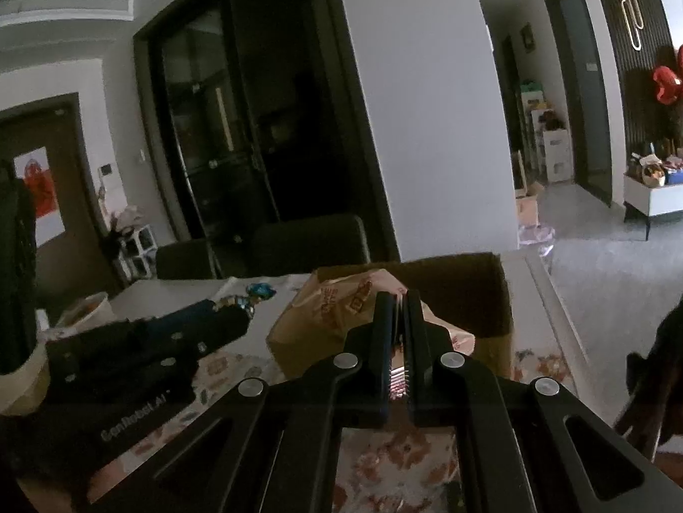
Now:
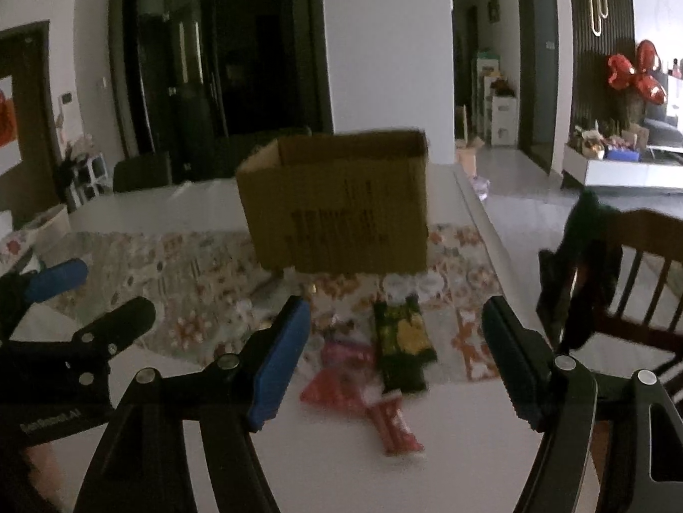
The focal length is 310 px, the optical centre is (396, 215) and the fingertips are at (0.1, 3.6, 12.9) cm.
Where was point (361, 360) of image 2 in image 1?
out of view
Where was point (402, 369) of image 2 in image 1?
out of view
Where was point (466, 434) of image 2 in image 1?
out of view
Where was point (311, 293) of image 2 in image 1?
[374, 464]
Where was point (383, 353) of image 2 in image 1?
out of view
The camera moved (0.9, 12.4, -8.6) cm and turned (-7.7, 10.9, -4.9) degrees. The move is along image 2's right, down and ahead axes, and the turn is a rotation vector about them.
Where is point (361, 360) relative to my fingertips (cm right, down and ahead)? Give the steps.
Match in image 1: out of view, so can't triangulate
Depth by eye: about 25.7 cm
Right of the camera: about -3.2 cm
Down from the camera: about 13.0 cm
Offset = (right, down, depth) - fingertips = (-3.2, 13.0, 25.7) - (0.1, 3.6, 12.9) = (-3.3, 9.4, 12.8) cm
Between the fingers? no
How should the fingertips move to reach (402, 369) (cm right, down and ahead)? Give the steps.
Match in image 1: out of view, so can't triangulate
Depth by eye: about 25.2 cm
Right of the camera: about 0.5 cm
Down from the camera: about 13.7 cm
Offset = (right, down, depth) - fingertips = (0.5, 13.7, 25.2) - (0.1, 3.6, 12.9) = (0.4, 10.1, 12.3) cm
Between the fingers? no
